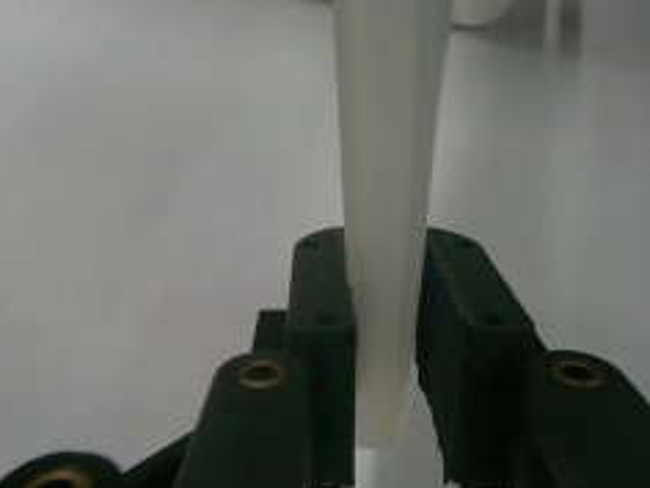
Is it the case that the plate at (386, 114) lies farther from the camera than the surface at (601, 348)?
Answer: Nope
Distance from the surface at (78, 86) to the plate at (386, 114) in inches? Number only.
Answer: 8.3
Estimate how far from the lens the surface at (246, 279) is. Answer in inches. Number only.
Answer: 7.6
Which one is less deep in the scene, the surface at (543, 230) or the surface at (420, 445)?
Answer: surface at (420, 445)
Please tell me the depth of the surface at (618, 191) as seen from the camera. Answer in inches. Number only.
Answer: 8.9
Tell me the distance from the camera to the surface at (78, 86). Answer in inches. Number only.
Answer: 9.6
